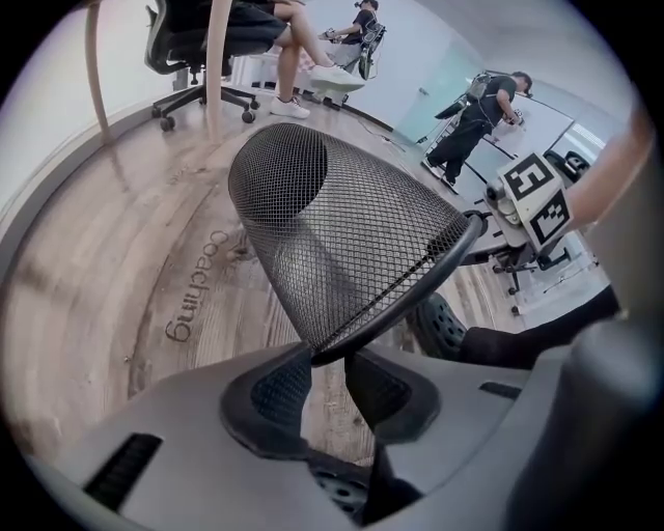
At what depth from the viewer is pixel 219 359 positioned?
17.3 cm

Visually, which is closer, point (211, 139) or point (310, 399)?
point (310, 399)

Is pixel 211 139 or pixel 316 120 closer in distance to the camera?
pixel 211 139

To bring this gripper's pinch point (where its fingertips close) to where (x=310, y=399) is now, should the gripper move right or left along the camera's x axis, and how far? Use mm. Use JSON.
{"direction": "left", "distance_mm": 32}

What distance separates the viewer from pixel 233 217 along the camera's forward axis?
29.0 cm

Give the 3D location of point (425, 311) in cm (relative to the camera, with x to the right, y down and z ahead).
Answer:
(20.7, 9.5, 29.2)

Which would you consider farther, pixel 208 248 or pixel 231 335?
pixel 208 248

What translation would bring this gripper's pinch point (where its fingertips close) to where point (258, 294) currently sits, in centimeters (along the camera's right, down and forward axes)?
(-11.9, -0.9, 13.0)

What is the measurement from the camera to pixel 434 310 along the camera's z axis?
285mm

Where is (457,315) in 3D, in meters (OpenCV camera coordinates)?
(0.410, 0.156, 0.401)

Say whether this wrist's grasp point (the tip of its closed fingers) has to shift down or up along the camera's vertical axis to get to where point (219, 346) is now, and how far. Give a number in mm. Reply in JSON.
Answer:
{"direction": "down", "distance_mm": 60}

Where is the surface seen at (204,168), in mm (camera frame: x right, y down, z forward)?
(-337, -271, 324)

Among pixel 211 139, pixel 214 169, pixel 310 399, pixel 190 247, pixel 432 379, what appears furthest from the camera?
pixel 211 139

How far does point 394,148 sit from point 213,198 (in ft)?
5.91

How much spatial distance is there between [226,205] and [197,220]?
0.230ft

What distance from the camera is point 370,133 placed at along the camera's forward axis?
1367mm

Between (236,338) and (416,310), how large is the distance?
13.63 inches

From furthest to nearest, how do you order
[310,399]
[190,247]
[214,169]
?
[214,169]
[190,247]
[310,399]

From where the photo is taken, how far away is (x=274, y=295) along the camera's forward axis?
0.25 meters

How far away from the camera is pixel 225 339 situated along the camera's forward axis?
18.9cm

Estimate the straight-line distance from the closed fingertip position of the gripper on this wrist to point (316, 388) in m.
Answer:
0.16

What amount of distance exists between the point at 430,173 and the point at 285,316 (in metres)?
2.11

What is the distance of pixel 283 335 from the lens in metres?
0.22

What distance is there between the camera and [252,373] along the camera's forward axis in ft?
0.18

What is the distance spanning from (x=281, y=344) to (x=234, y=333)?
2.78 inches

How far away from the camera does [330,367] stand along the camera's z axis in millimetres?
222

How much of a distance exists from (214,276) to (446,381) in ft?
0.96
